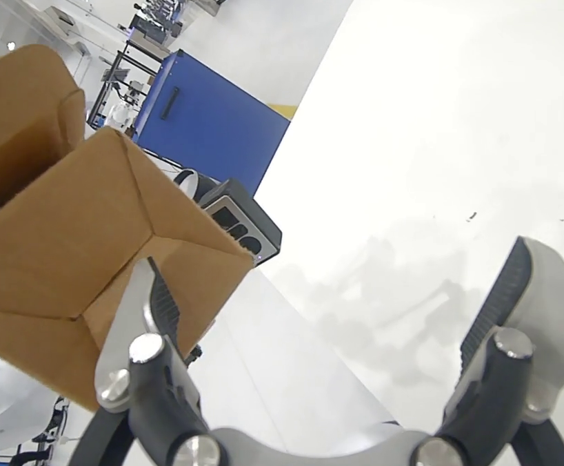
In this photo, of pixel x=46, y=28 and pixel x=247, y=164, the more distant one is pixel x=46, y=28.
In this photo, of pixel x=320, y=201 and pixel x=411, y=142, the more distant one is pixel x=320, y=201.
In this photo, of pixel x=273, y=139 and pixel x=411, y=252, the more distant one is pixel x=273, y=139.
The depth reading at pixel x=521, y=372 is 0.060 m.
